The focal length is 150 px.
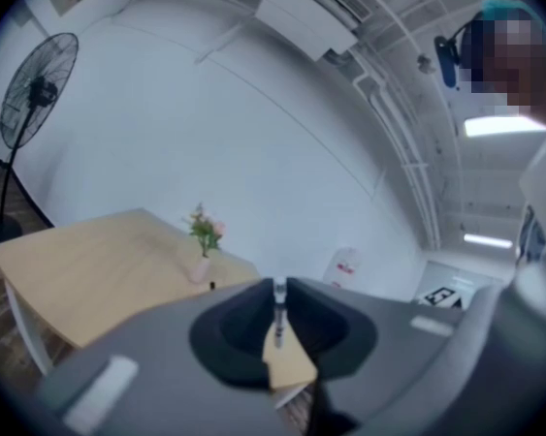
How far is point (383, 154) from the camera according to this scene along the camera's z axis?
197.3cm

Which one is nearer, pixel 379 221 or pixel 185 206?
pixel 185 206

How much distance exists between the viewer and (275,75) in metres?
1.101

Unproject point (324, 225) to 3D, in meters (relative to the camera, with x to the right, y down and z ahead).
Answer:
(0.572, 0.086, 1.574)

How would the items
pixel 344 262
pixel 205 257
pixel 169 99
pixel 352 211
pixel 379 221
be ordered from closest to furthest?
1. pixel 205 257
2. pixel 169 99
3. pixel 344 262
4. pixel 352 211
5. pixel 379 221

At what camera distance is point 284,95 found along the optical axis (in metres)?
1.176

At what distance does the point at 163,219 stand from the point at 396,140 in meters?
2.632

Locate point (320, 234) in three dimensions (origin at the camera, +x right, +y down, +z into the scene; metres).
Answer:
(0.525, 0.193, 1.570)

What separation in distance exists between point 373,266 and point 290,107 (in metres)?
2.732

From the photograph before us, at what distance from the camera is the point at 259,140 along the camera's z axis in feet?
3.803

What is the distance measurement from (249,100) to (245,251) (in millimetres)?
1349

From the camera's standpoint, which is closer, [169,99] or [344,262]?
[169,99]

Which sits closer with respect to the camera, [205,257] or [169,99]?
[205,257]

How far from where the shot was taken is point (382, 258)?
2300 mm

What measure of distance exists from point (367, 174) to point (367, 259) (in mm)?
1318

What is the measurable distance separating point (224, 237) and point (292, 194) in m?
0.723

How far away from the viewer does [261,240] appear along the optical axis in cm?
129.5

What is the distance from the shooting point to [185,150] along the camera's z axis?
37.23 inches

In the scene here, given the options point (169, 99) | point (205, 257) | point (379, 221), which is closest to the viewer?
point (205, 257)

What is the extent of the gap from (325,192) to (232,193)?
0.984 metres

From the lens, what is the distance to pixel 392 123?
4.139 feet

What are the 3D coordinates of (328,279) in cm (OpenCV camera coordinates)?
(65.0, 74.3, 162.1)

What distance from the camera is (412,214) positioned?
281.6 cm
